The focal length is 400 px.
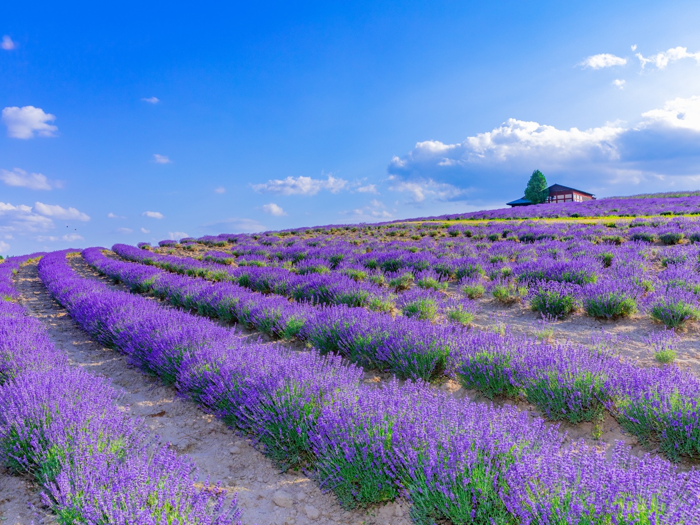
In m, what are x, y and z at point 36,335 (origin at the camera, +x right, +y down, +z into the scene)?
(-3.76, 0.88, 4.77)

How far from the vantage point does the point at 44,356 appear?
12.9 ft

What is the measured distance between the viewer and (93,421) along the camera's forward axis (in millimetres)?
2585

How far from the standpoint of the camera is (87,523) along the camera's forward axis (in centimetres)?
172

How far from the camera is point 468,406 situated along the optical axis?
93.0 inches

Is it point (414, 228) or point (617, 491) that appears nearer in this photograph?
point (617, 491)

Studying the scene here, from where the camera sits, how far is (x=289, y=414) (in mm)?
2694

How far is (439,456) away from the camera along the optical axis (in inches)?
80.5

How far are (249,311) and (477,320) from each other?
3.10m

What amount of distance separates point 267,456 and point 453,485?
1.45m

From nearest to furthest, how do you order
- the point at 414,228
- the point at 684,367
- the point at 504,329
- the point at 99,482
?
the point at 99,482 → the point at 684,367 → the point at 504,329 → the point at 414,228

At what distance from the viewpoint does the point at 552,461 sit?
1756mm

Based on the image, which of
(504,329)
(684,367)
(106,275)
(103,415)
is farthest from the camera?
(106,275)

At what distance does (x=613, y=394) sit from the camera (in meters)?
2.84

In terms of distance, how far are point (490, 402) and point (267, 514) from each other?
6.27 ft

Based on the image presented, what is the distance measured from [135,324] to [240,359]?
6.86 ft

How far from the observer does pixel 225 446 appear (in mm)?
3015

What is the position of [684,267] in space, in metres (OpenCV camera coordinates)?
(5.22, 0.08, 6.24)

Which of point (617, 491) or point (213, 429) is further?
point (213, 429)

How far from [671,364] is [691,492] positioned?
226 cm

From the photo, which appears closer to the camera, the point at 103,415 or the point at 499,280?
the point at 103,415

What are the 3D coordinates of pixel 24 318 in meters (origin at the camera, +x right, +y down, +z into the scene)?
(-4.71, 0.82, 5.76)

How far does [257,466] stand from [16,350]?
10.1 feet
